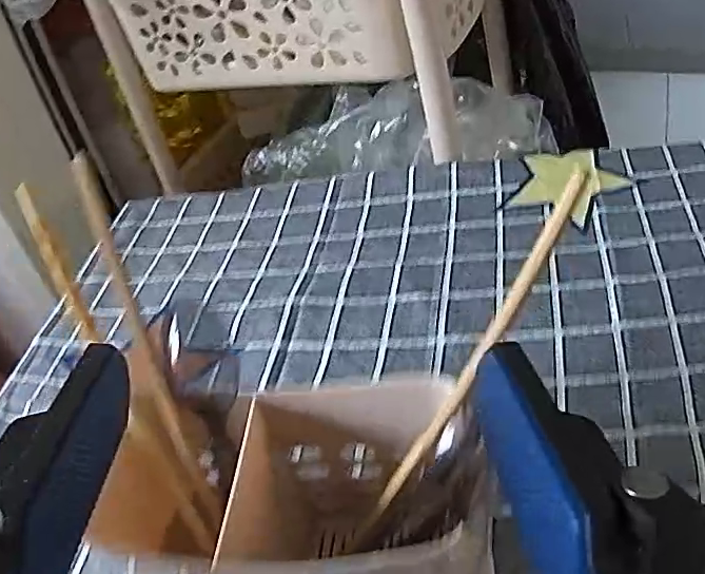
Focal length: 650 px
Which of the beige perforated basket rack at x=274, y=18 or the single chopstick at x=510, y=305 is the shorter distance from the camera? single chopstick
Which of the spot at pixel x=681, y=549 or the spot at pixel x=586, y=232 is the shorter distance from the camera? spot at pixel x=681, y=549
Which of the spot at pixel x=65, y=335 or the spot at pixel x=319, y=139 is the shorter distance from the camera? spot at pixel x=65, y=335
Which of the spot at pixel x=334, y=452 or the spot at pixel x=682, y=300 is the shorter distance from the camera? spot at pixel x=334, y=452
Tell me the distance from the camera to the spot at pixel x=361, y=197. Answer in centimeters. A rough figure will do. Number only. 58
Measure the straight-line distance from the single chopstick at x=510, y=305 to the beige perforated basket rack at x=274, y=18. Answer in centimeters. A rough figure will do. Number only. 43
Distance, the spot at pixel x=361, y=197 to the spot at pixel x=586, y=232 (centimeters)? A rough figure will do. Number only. 20
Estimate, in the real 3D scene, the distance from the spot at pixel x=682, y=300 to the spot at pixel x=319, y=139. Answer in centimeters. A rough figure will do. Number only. 37
